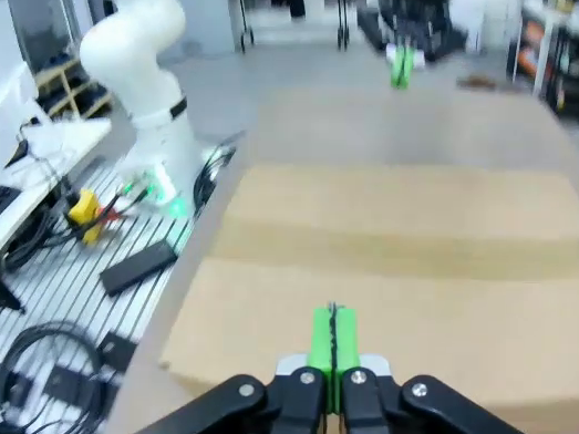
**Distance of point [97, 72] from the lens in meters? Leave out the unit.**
0.561

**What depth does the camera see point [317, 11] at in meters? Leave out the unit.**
3.037

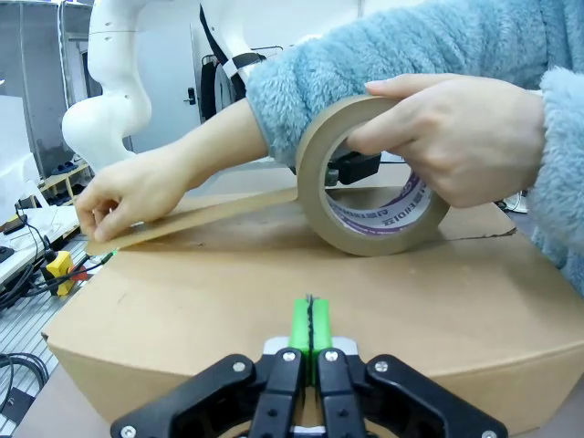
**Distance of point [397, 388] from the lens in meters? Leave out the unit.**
0.085

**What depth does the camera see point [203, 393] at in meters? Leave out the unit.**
0.086

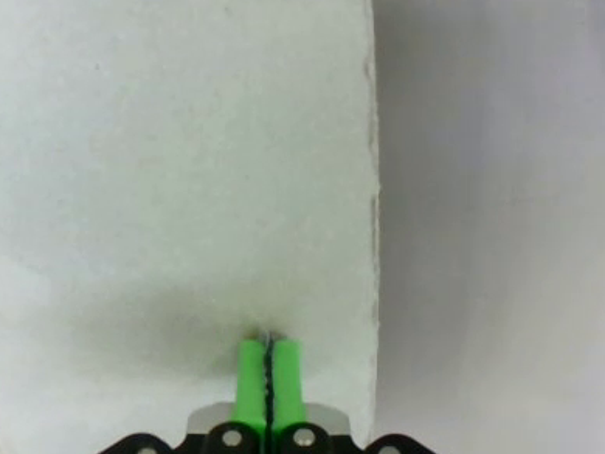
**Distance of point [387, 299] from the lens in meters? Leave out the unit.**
0.239

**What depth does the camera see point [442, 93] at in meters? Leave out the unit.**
0.194

